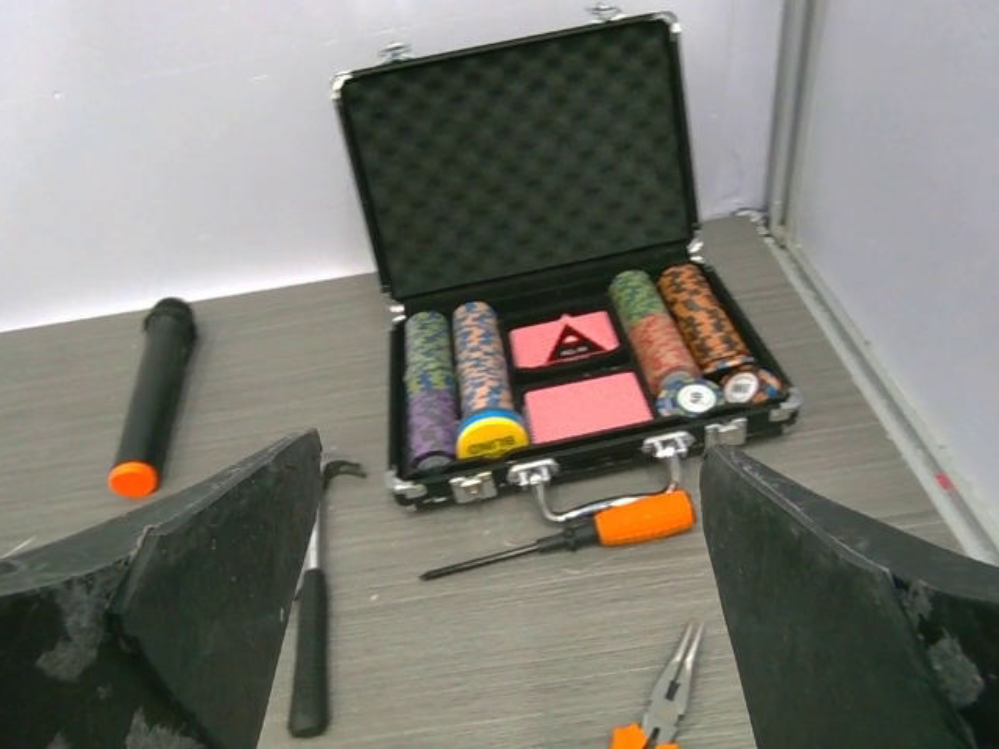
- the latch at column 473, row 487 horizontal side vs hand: left
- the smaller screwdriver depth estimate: 17.2 in
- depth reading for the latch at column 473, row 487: 18.4 in
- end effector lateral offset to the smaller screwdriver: right: 3.6 in
